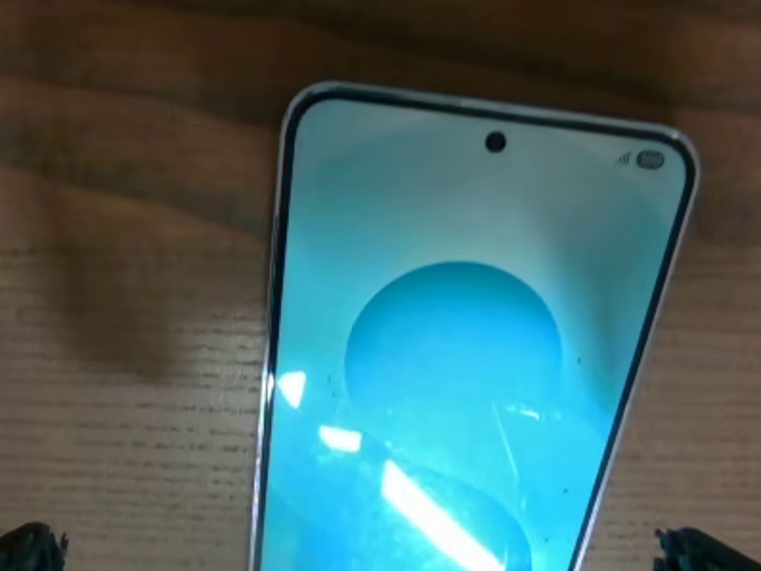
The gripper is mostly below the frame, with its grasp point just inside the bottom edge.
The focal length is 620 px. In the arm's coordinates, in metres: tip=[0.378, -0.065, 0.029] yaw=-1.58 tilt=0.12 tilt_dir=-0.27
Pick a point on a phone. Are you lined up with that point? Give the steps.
Phone: at (480, 216)
Where the gripper would land: (347, 458)
Offset right in the image ≈ 0.023 m
Offset up in the image ≈ 0.049 m
Image right, in the arm's axes = (cos(yaw), sin(yaw)) = (cos(-1.58), sin(-1.58)) = (-0.009, -1.000)
Image up, in the arm's axes = (-sin(yaw), cos(yaw)) = (1.000, -0.009)
Move = offset right × image right + offset up × image up = 0.023 × (-0.009, -1.000) + 0.049 × (1.000, -0.009) = (0.049, -0.023) m
Goal = tip + move = (0.378, -0.065) + (0.049, -0.023) = (0.427, -0.088) m
Length of the move = √(0.049² + (-0.023)²) = 0.054 m
Lined up (within 0.02 m)? 0.054 ≥ 0.02, so no
